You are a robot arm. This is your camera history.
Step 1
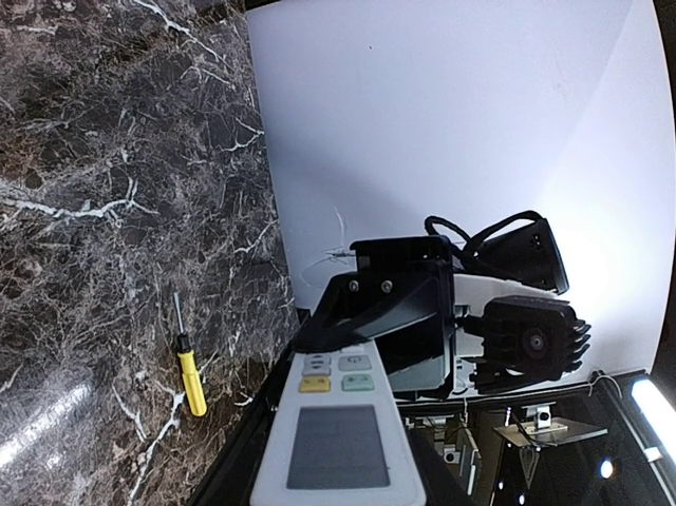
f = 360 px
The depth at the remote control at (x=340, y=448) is 7.7 cm.
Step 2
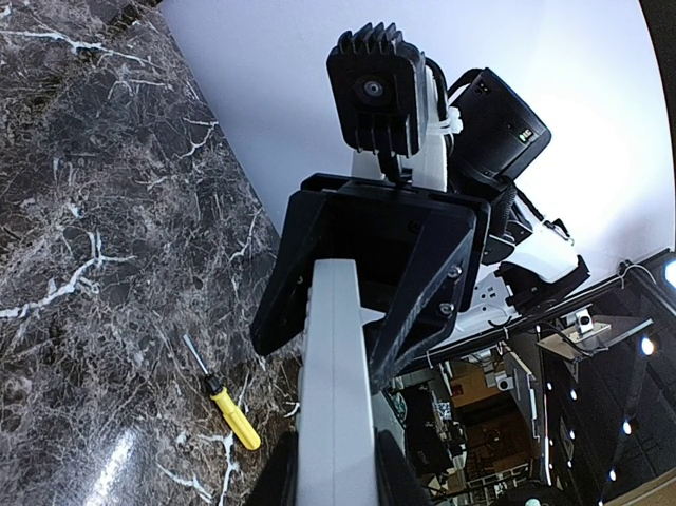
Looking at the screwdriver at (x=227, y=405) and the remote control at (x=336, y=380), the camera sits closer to the remote control.
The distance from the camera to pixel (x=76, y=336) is 21.8 cm.
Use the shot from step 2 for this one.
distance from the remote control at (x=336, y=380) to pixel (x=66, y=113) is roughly 34.7 cm
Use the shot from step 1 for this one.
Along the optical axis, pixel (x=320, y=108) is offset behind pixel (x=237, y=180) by 15.3 cm.
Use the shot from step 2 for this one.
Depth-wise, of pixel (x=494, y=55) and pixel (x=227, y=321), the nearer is pixel (x=227, y=321).
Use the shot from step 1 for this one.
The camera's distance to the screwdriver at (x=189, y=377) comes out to 36.6 cm.
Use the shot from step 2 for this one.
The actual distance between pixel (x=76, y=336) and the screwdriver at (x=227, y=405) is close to 17.0 cm.
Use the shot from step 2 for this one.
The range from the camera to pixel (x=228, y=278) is 45.7 cm.
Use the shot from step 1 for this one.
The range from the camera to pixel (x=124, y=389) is 28.4 cm.
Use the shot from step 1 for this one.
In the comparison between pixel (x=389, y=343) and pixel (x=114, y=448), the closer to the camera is pixel (x=389, y=343).
